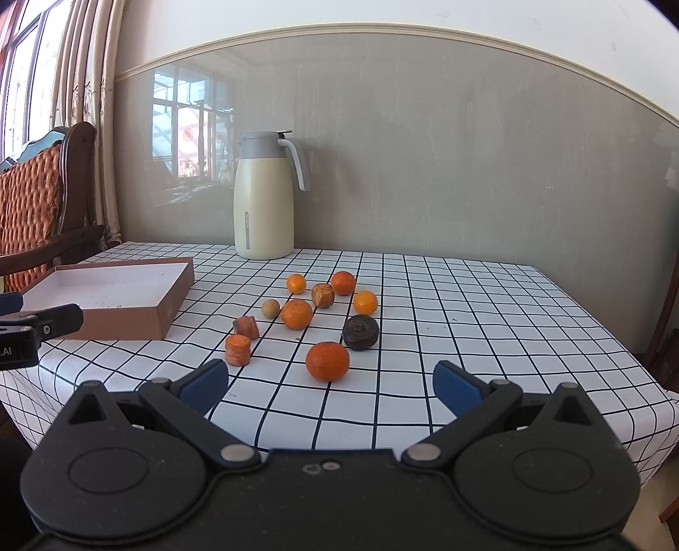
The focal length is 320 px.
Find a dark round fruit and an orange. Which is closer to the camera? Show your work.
Dark round fruit: at (361, 329), depth ≈ 36.1 cm
Orange: at (326, 360), depth ≈ 29.6 cm
Compare the depths: 29.6 < 36.1
Answer: orange
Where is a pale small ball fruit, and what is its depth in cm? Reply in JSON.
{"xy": [270, 308], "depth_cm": 42.2}
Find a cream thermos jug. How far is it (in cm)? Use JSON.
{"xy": [262, 190], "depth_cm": 61.9}
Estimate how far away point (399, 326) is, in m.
0.417
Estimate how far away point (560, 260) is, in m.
0.683
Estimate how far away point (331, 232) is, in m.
0.765
